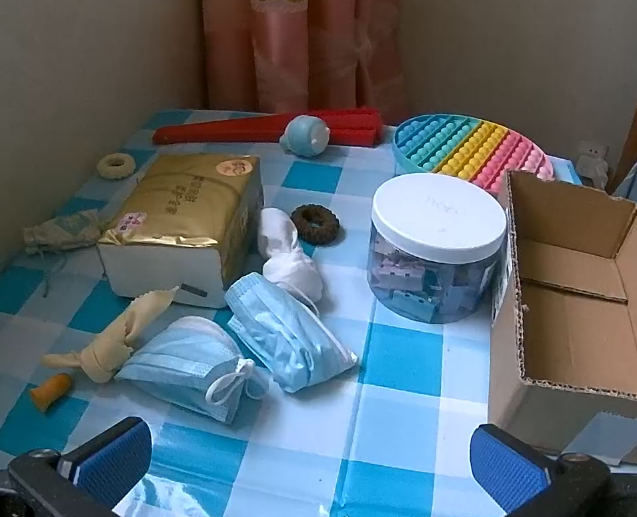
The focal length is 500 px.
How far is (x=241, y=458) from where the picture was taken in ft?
0.858

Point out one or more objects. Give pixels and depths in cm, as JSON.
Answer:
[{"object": "open cardboard box", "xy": [590, 320], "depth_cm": 34.8}, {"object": "gold tissue pack", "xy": [190, 220], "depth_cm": 33.8}, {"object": "orange stub", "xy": [53, 390], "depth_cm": 27.8}, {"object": "small greenish pouch", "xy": [63, 234], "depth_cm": 39.5}, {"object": "red bat", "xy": [263, 127], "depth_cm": 56.6}, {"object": "rainbow pop toy", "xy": [470, 150], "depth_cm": 54.8}]

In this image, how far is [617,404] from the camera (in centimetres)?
22.0

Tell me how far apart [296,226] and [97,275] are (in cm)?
17.1

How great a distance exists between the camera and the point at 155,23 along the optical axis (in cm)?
58.4

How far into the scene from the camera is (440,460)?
0.262 metres

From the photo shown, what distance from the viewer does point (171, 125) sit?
0.607 metres

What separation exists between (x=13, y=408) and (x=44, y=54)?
1.051 feet

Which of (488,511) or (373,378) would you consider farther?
(373,378)

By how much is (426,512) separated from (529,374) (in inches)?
4.99

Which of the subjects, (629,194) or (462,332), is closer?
(462,332)

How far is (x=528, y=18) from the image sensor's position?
102.4 centimetres

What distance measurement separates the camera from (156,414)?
0.281 m

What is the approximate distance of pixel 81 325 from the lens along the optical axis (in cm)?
33.7

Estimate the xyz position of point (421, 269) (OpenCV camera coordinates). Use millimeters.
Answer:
(68, 7, 325)

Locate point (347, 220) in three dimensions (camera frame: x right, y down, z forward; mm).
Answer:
(26, -35, 446)

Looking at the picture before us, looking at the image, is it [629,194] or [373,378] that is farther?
[629,194]

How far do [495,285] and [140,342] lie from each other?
0.831ft
